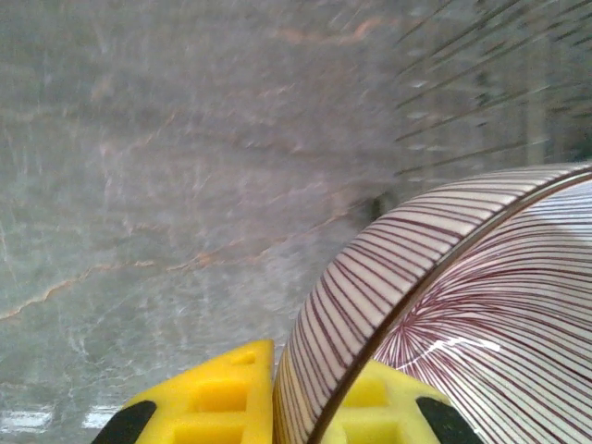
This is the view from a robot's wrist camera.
Q1. What distance is pixel 258,178 from the camera at?
A1. Close to 11.9 inches.

Q2. Is the bowl at pixel 462,305 out past 8.5 inches from the camera? Return a boolean.
A2. false

Q3. Does pixel 44,325 appear closer to the camera than pixel 447,49 in this picture? Return a boolean.
A3. true

Q4. Distance of pixel 300,170 relative to pixel 448,299?
A4. Estimated: 8.4 inches.

Q5. As seen in the photo, which lies farther from the camera: pixel 281,390 or pixel 300,170?
A5. I think pixel 300,170.

